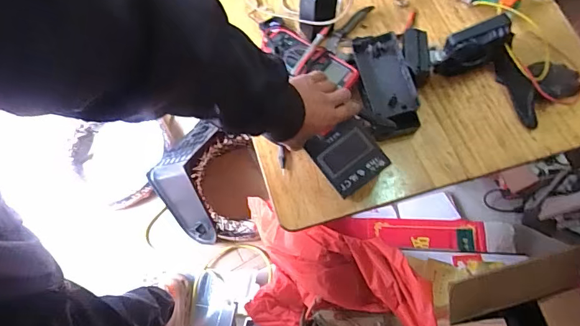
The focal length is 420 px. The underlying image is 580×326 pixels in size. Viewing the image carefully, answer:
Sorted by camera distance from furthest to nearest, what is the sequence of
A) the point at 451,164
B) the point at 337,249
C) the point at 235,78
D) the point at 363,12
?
the point at 337,249
the point at 363,12
the point at 451,164
the point at 235,78

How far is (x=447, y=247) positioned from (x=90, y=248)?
1015mm

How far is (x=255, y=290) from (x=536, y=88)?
0.792m

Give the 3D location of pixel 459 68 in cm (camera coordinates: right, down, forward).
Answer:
(29.6, -16.6, 73.3)

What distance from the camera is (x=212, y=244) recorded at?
1.214m

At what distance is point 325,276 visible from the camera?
39.27 inches

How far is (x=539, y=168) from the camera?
121.3cm

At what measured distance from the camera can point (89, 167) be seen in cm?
128.2

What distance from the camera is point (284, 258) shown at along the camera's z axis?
1.012m

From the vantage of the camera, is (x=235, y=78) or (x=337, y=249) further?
(x=337, y=249)

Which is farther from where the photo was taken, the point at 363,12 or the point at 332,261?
the point at 332,261

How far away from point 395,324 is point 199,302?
1.751 ft

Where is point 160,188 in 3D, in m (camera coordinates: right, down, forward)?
(-0.375, 0.075, 1.200)

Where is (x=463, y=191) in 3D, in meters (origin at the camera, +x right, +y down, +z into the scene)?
(0.516, 0.086, 1.251)

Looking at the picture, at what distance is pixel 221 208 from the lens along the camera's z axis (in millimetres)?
1214

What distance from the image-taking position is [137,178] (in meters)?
1.273

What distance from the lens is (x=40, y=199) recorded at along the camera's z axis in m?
1.226

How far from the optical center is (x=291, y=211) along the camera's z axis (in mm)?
696

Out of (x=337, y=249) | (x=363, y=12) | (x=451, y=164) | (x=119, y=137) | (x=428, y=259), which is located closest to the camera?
(x=451, y=164)

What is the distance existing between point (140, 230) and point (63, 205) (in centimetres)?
25.0

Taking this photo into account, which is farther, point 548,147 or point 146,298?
point 146,298

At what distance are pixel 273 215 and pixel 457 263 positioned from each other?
0.513 metres

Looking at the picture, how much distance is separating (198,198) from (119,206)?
0.870ft
